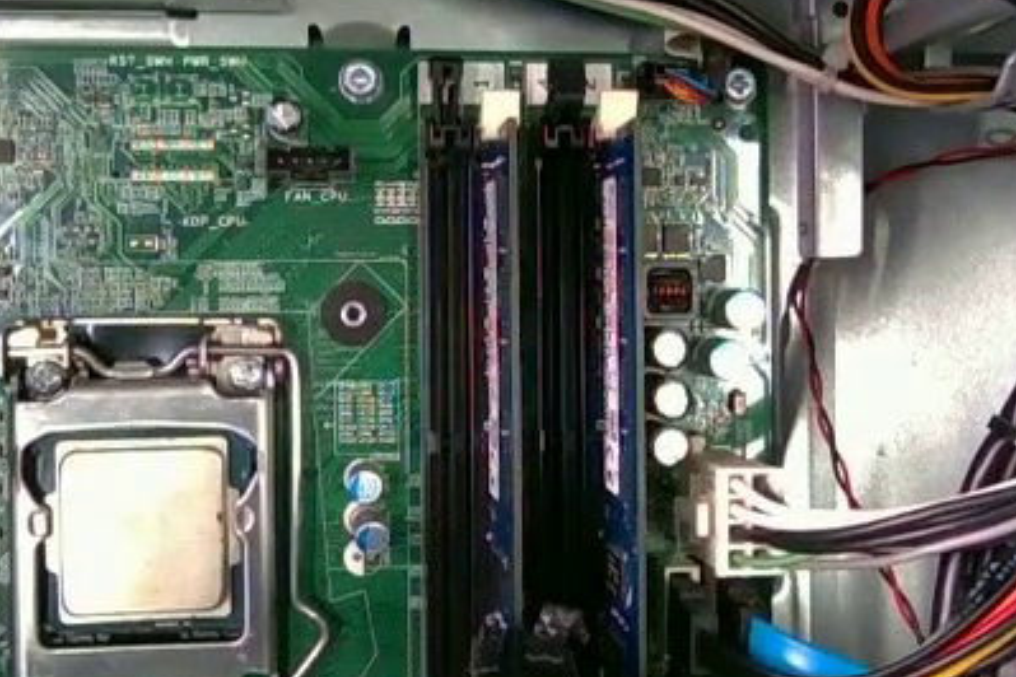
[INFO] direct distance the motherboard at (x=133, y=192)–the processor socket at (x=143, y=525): 60 mm
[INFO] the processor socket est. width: 30 mm
